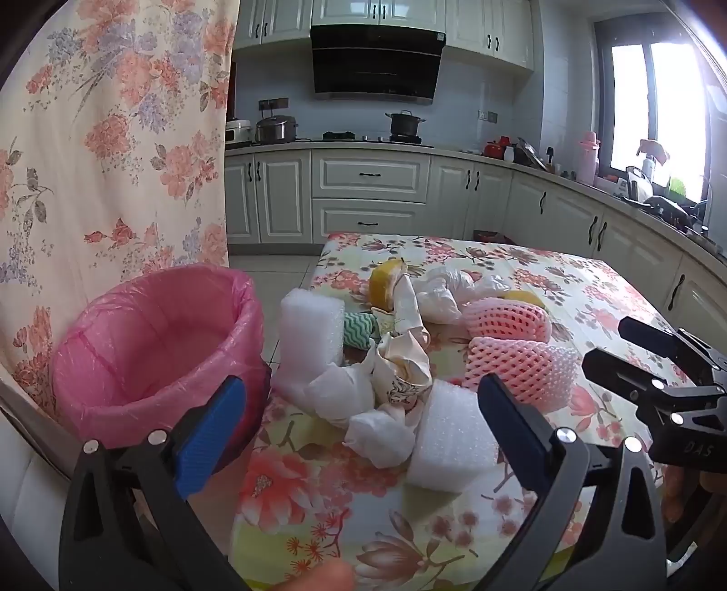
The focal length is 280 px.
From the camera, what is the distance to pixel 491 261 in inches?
20.48

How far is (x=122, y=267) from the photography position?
0.319 m

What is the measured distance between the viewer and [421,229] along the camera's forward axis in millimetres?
1788

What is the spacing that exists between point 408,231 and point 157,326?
1.670m

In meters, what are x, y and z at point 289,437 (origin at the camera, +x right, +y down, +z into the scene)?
(-0.061, 0.117, 0.212)

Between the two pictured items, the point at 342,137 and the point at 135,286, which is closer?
the point at 135,286

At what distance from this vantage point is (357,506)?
16.4cm

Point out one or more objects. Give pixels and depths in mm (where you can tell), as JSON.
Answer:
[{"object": "crushed paper cup", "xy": [402, 368], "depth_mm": 205}, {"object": "floral curtain", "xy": [114, 137]}, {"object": "white plastic bag", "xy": [439, 291], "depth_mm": 310}, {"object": "pink liner", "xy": [155, 350], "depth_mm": 318}, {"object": "floral table", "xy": [591, 282], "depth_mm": 479}]

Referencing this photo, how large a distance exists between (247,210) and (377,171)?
90.9 cm

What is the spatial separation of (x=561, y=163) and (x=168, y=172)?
2254mm

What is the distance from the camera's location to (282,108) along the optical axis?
1.800 metres

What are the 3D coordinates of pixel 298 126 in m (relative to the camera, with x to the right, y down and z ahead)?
(-0.499, -1.363, 1.872)

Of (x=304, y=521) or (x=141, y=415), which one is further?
(x=304, y=521)

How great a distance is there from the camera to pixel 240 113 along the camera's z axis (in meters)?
1.805

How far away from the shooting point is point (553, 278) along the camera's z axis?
0.475 metres

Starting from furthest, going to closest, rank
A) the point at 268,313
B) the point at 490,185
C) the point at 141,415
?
the point at 490,185 > the point at 268,313 > the point at 141,415

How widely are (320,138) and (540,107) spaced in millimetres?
1688

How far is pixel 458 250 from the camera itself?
0.559 meters
